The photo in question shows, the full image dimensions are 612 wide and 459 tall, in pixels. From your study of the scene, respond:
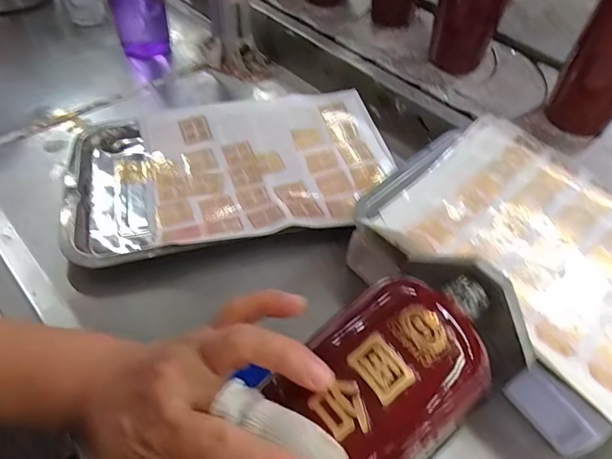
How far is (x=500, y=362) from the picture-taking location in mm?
269

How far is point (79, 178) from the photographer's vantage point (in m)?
0.444

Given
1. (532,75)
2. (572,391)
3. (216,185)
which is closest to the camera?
(572,391)

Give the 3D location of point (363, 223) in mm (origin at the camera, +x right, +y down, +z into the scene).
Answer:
(47, -5, 356)

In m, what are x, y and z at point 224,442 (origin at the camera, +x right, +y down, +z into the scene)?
(-0.034, 0.088, 0.179)

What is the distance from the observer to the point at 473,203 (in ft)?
1.316

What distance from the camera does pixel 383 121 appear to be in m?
0.578

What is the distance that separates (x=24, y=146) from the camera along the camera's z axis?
1.648ft

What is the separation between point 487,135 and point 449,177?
77 mm

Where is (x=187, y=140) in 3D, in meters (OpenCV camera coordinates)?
(-0.136, -0.102, 0.498)

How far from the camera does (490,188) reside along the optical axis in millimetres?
411

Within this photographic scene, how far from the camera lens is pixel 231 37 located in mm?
599

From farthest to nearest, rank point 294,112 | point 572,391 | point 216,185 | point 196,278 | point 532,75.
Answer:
point 532,75
point 294,112
point 216,185
point 196,278
point 572,391

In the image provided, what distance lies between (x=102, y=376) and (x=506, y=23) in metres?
0.671

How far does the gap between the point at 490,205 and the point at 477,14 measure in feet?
0.898

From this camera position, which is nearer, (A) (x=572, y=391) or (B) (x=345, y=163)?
(A) (x=572, y=391)

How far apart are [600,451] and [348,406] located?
0.836 feet

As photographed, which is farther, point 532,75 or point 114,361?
point 532,75

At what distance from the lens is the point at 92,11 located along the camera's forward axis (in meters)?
0.648

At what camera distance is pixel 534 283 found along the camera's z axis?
351 millimetres

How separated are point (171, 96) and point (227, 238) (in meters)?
0.294

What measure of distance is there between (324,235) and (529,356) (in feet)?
0.671

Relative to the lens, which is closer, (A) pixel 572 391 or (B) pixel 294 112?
(A) pixel 572 391
